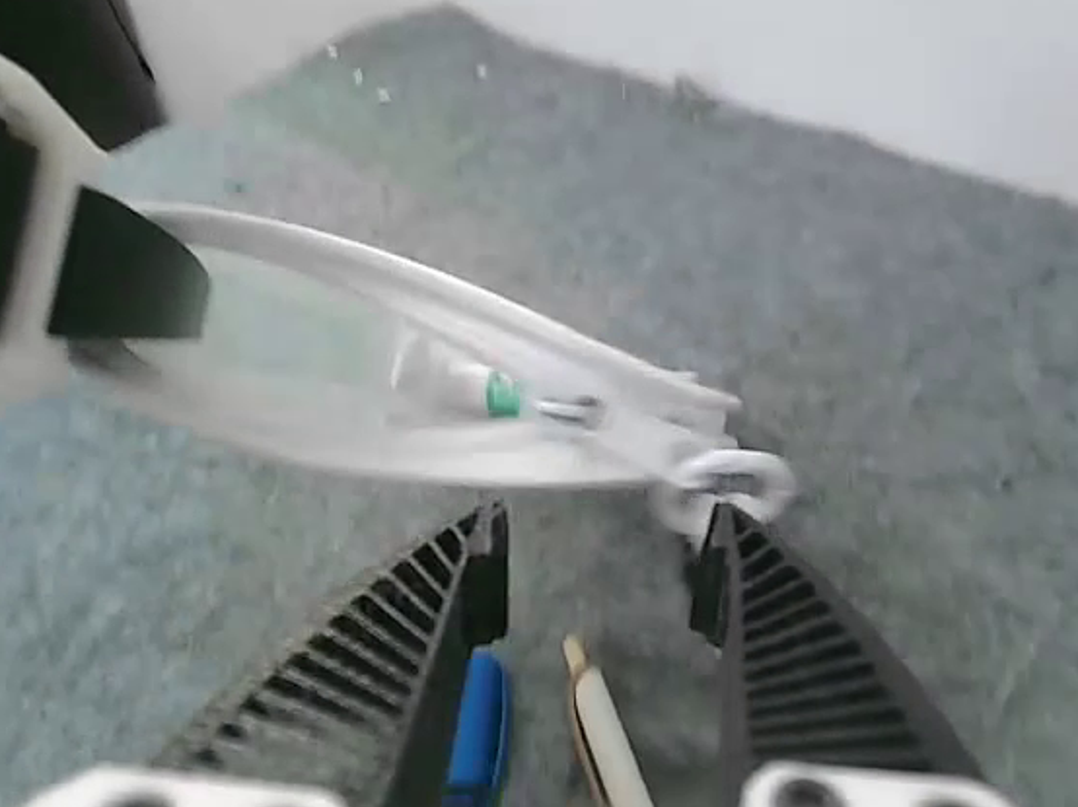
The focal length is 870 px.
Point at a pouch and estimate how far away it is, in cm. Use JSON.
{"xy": [335, 370], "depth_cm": 18.7}
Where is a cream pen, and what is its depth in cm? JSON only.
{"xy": [604, 734], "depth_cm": 24.8}
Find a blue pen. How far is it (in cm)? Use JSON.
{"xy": [473, 728], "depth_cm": 25.4}
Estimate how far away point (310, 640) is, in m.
0.09
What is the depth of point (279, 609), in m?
0.30
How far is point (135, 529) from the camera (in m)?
0.33
